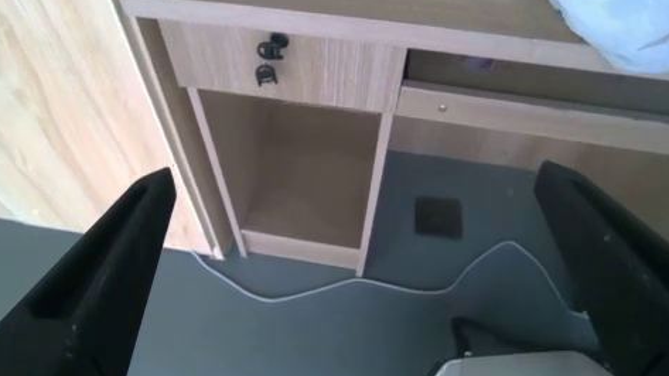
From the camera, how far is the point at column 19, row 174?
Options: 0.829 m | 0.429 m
0.829 m
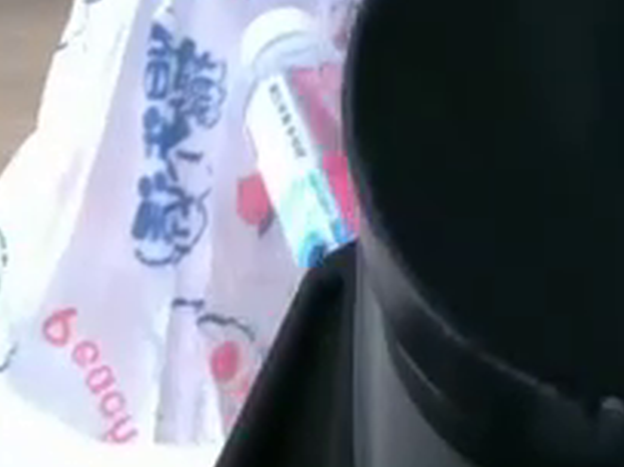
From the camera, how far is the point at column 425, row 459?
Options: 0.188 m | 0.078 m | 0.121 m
0.078 m
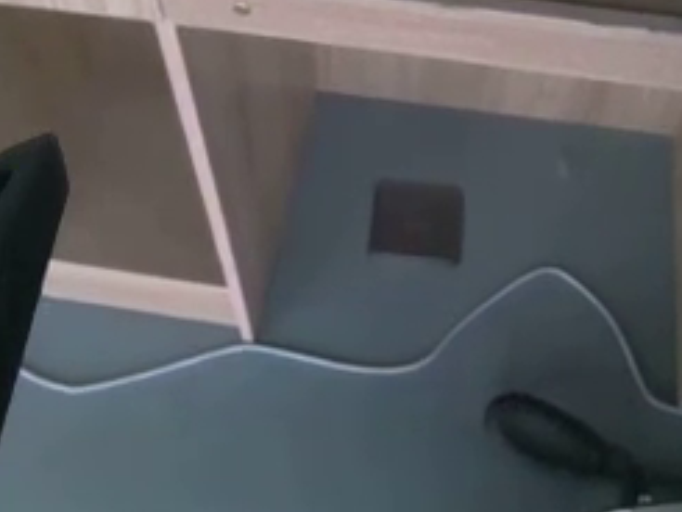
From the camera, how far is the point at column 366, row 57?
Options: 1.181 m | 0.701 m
1.181 m
